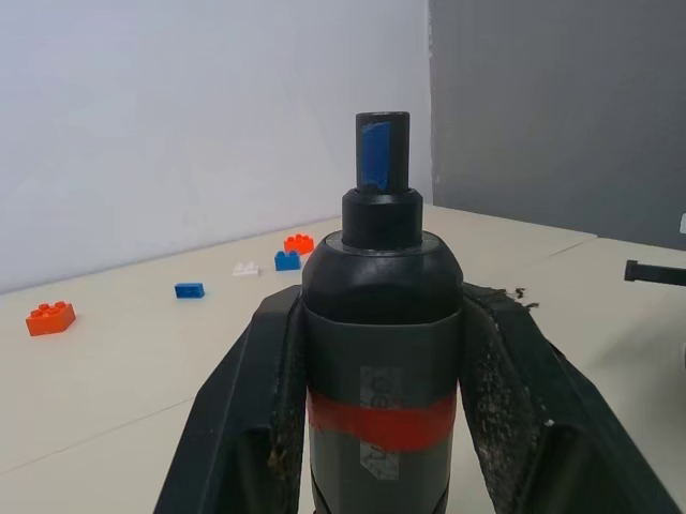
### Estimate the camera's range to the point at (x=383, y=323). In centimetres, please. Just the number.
7.7

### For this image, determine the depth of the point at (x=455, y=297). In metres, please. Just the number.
0.082

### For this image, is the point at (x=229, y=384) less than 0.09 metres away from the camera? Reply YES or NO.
YES

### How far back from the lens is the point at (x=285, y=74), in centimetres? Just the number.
68.3

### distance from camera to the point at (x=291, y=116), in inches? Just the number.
27.8

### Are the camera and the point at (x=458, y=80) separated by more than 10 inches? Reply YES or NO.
YES

